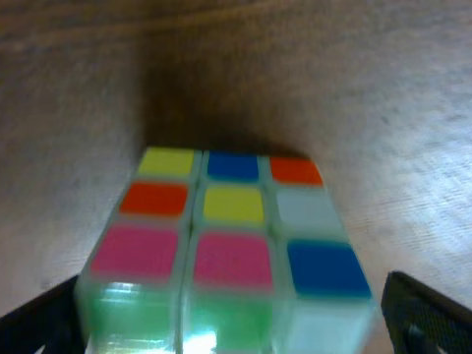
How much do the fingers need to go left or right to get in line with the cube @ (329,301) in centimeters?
About 1.7 cm right, I think.
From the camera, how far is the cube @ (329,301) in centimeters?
5.8 cm, roughly.
